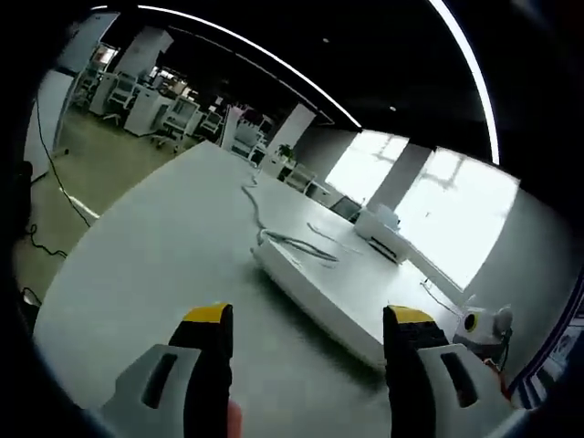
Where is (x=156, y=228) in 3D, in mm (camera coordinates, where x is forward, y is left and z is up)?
(177, 176, -11)

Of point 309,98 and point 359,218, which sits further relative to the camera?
point 309,98

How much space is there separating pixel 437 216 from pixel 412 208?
48.7cm

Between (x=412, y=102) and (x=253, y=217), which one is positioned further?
(x=412, y=102)

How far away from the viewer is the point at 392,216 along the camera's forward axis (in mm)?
1410

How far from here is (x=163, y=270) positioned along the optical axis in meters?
0.142

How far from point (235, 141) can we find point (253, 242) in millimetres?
2953

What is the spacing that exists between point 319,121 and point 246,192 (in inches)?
262.69

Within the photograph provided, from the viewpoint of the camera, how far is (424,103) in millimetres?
2137

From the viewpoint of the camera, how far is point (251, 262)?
0.258 m

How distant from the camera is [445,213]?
2.347 metres

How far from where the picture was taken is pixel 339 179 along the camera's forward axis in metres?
4.667

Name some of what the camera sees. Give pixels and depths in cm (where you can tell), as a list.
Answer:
- table [155, 246]: 15.6 cm
- cable [292, 242]
- power strip [321, 306]: 19.4 cm

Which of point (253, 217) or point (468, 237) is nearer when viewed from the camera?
point (253, 217)

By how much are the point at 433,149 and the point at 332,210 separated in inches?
89.12

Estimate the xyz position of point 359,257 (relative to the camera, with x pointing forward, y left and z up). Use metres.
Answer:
(0.687, -0.205, -0.143)

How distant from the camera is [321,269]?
0.386m

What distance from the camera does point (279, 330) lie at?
176mm
